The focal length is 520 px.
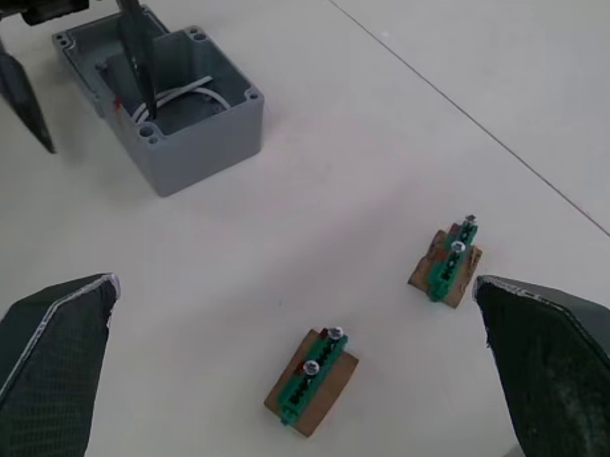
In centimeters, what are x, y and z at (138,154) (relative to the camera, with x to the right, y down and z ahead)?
(-9.0, -4.0, 27.5)

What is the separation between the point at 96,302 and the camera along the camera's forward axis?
9.0cm

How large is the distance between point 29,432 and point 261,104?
0.784ft

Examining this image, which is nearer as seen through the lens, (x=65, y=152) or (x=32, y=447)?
(x=32, y=447)

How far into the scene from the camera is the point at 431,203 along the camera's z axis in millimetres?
305

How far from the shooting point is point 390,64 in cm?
37.7

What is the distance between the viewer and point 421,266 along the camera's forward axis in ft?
0.909

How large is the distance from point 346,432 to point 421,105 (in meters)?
0.222

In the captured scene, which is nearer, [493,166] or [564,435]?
[564,435]

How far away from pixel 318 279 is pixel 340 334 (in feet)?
0.152

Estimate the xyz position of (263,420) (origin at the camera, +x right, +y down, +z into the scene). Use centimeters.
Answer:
(-1.8, 8.6, 22.5)

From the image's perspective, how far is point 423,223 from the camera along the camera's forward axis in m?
0.296

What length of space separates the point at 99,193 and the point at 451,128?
22.2cm

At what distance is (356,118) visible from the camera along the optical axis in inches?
13.46

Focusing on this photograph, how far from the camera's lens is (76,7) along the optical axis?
0.269 m

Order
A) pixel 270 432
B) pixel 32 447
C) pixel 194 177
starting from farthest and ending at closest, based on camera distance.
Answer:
pixel 194 177
pixel 270 432
pixel 32 447

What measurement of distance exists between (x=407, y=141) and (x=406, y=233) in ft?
0.233

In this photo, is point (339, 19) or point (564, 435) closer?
point (564, 435)

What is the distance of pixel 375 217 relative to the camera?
11.67 inches

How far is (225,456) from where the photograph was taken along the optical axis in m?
0.215

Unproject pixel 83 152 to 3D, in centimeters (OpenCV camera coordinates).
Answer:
(-13.4, -4.6, 30.5)

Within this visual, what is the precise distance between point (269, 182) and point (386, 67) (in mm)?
136

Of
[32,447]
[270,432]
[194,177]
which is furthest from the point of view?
[194,177]
